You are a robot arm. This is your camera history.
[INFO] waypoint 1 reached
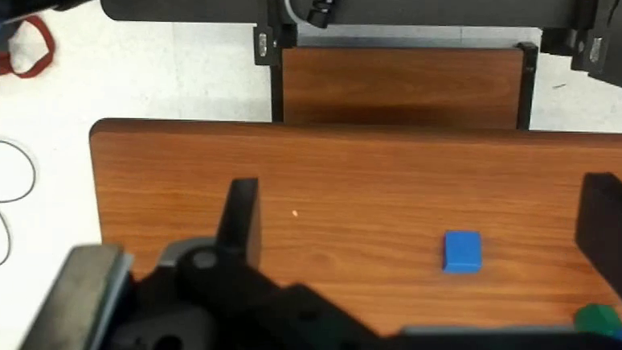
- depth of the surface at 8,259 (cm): 170.7
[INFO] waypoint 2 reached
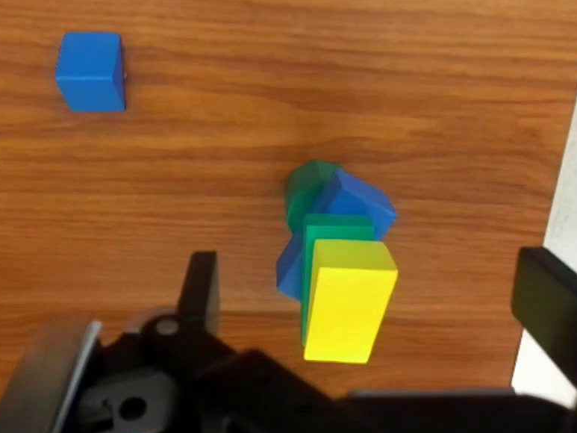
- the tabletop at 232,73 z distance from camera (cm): 29.9
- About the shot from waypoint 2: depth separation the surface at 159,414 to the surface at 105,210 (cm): 21.3
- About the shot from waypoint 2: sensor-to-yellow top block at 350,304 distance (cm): 22.9
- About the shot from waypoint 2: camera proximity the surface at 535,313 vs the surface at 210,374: surface at 210,374
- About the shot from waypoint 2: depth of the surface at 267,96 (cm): 30.4
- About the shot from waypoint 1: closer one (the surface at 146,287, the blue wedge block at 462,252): surface at 146,287
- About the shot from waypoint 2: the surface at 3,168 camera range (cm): 31.8
